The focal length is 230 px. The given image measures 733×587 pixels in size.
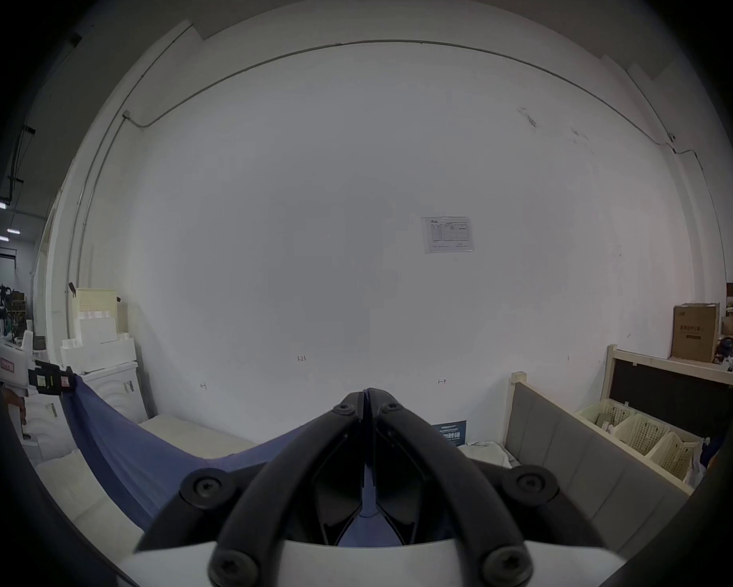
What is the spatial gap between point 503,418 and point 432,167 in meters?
1.23

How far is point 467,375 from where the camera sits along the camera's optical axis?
88.2 centimetres

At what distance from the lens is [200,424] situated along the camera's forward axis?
958 millimetres

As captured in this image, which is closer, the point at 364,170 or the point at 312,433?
the point at 312,433

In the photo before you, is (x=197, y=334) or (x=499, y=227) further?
(x=197, y=334)

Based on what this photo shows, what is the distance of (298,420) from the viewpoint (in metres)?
0.92

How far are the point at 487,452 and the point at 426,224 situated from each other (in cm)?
102.8

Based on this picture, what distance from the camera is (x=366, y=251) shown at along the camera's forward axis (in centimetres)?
93.8

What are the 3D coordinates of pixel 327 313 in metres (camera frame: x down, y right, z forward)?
(0.086, -0.166, 0.940)

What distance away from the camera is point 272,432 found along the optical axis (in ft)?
3.04

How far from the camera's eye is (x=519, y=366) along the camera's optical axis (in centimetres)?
86.2

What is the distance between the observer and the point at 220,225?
100.4 centimetres

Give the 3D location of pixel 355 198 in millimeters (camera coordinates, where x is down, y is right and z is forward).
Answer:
(-424, -49, 950)

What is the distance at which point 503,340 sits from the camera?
87.6 centimetres

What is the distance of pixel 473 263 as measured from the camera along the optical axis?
0.90m

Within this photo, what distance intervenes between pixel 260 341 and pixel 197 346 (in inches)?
17.24

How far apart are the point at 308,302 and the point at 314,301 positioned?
0.092 feet

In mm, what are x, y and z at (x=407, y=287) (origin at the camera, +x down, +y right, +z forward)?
(-26, 167, 920)

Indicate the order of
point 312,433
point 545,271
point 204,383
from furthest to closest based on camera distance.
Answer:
1. point 204,383
2. point 545,271
3. point 312,433

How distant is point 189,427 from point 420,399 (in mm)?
1301

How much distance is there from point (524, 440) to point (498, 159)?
4.246 feet

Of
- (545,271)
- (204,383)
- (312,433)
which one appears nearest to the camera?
(312,433)

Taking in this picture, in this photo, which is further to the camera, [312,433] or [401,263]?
[401,263]
